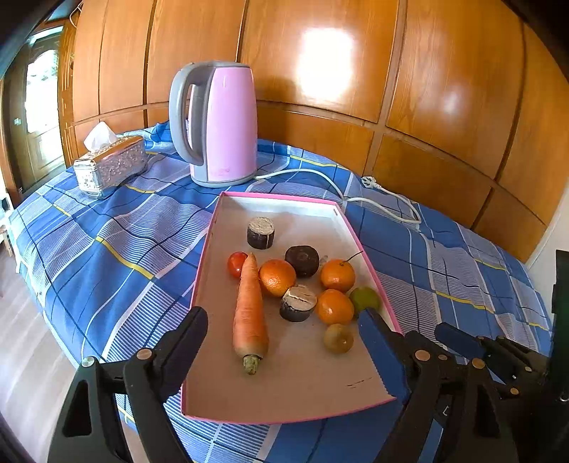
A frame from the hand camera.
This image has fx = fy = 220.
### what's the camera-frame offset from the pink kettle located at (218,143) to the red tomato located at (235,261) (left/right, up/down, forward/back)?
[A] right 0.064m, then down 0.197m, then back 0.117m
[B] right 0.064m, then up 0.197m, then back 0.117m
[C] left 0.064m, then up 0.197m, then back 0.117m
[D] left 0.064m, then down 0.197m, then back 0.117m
A

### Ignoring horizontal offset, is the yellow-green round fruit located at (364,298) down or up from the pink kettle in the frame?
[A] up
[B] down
B

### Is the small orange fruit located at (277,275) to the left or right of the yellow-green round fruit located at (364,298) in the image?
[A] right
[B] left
B

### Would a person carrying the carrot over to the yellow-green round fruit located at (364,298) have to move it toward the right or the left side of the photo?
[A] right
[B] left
A

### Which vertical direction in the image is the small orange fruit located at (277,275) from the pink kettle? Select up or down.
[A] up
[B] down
B

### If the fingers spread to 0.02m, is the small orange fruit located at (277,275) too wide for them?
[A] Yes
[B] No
A

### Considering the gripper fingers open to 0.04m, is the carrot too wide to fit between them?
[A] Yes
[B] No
B

